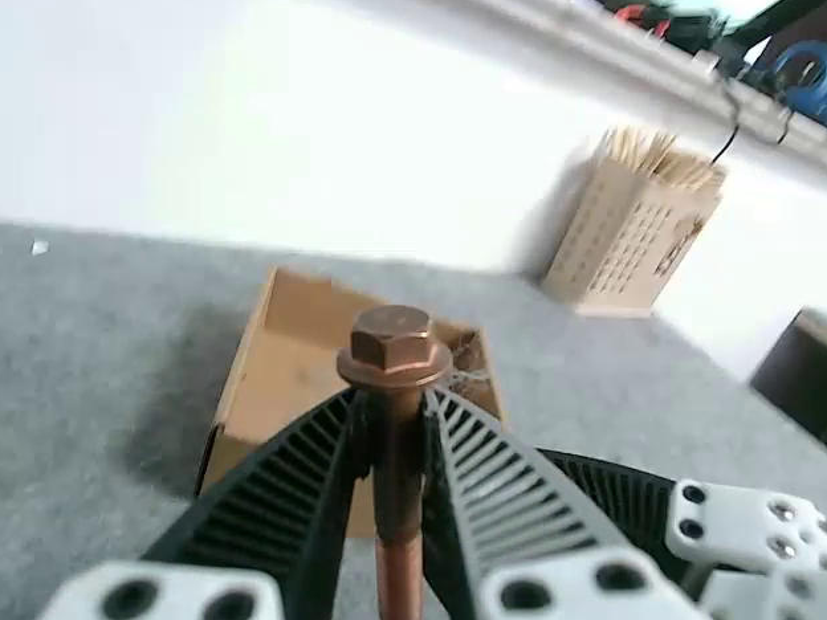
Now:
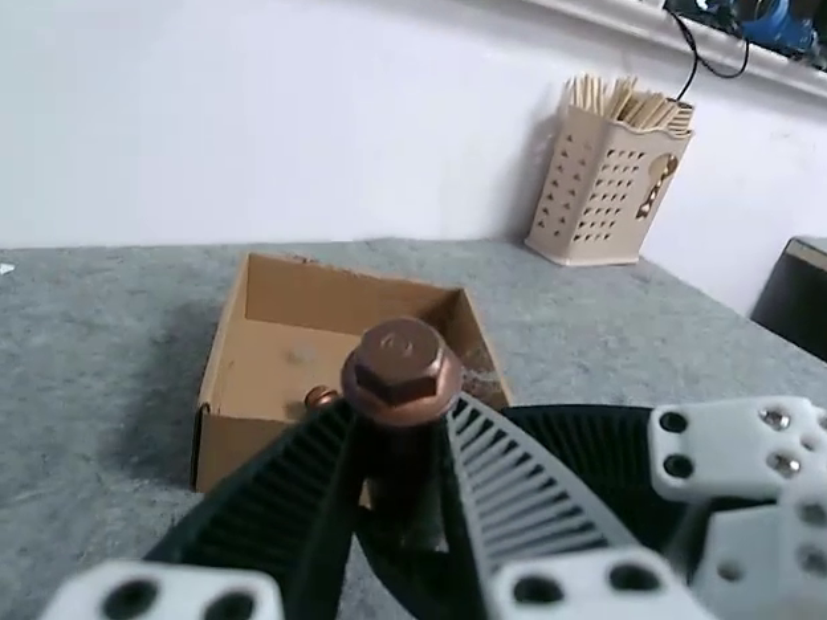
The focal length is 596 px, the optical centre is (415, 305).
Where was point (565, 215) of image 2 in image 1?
[584, 262]
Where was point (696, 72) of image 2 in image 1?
[735, 136]
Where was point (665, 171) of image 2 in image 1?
[689, 232]
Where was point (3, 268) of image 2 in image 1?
[36, 247]
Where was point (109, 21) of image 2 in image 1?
[173, 23]
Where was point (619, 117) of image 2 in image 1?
[654, 171]
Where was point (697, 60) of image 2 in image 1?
[739, 124]
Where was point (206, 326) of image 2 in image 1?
[223, 333]
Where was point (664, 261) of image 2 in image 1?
[675, 316]
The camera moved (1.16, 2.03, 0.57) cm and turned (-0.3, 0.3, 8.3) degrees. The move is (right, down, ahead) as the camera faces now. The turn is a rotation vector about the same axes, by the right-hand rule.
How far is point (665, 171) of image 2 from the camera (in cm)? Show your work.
In image 1: (689, 232)
Lens distortion: small
With the camera's turn undone = (689, 232) rotated by (0.3, -0.3, -8.3) degrees = (672, 190)
Shift in y = 190 - 171 = 19 px
Pixels from centre = 190 - 305 = -115 px
Depth = (focal length · move down - pixels from centre · move ahead) / shift = (596 · 2.03 - (-115) · 0.57) / 19 = (1209.88 - (-65.55)) / 19 = 1275.43 / 19 = 67.1 cm
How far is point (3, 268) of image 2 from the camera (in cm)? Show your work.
In image 1: (36, 247)
Lens distortion: small
With the camera's turn undone = (36, 247) rotated by (0.3, -0.3, -8.3) degrees = (27, 299)
Shift in y = 299 - 268 = 31 px
Pixels from centre = 299 - 305 = -6 px
Depth = (focal length · move down - pixels from centre · move ahead) / shift = (596 · 2.03 - (-6) · 0.57) / 31 = (1209.88 - (-3.42)) / 31 = 1213.3 / 31 = 39.1 cm
